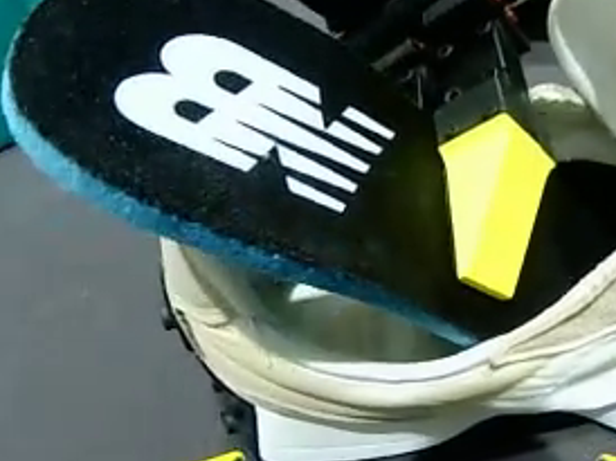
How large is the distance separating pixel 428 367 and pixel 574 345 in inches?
1.40

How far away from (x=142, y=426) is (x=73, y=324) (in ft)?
0.264

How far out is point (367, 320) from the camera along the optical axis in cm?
12.5

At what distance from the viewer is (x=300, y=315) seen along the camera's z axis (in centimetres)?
12.2

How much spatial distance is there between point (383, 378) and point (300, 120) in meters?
0.062

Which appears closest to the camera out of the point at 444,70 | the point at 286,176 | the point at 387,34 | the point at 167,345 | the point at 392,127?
the point at 286,176

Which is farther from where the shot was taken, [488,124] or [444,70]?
[444,70]

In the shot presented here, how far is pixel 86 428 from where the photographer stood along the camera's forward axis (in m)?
0.211

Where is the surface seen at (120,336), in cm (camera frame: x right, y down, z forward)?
(-10.2, 5.1, 23.5)

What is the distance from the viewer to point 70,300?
0.258 meters

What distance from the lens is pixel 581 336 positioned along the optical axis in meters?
0.094

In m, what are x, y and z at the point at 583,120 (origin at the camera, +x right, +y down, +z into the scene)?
(0.084, -0.038, 0.130)

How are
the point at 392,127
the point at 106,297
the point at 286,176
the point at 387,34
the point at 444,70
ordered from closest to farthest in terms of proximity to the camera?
the point at 286,176 → the point at 392,127 → the point at 444,70 → the point at 387,34 → the point at 106,297

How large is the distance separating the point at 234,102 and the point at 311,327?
65 mm

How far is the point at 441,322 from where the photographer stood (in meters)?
0.093

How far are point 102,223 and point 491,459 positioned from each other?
0.839ft

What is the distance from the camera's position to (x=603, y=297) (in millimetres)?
88

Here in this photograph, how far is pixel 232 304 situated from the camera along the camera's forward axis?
4.37 inches

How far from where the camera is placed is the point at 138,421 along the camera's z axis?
206 mm

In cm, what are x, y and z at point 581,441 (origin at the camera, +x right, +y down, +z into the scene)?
(10.6, 8.4, 15.3)

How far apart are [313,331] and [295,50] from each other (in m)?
0.068

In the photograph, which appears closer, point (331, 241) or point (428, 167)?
point (331, 241)
